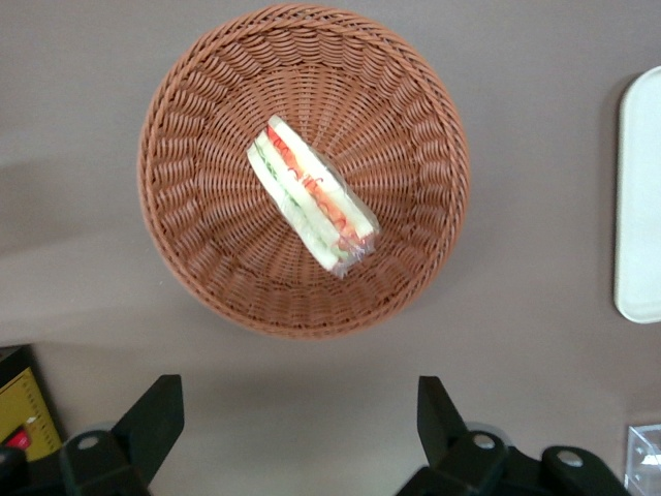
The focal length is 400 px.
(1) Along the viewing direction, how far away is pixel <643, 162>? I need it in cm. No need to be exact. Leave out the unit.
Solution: 40
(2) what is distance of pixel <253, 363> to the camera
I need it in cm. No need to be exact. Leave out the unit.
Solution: 47
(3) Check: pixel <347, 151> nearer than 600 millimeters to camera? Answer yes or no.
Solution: Yes.
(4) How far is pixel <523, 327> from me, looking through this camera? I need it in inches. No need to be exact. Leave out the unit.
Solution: 18
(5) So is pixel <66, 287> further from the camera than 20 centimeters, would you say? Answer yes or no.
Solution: Yes.
